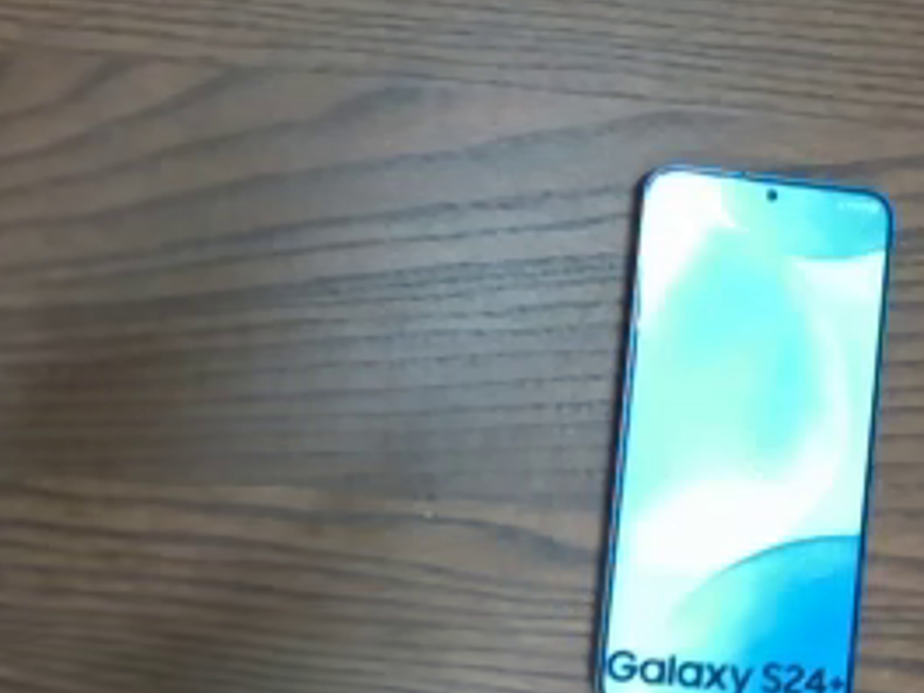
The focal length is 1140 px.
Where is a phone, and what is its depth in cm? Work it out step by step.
Position in the image: (754, 442)
Edge pixels: (619, 437), (870, 459)
Size in pixels = √((870 - 619)² + (459 - 437)²) = 252 px
Real size ≈ 7.4 cm
Distance = focal length × real size / size in pixels = 1140 × 7.4 / 252 = 33.5 cm
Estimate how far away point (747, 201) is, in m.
0.329
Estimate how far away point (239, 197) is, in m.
0.326
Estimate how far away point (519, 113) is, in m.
0.333
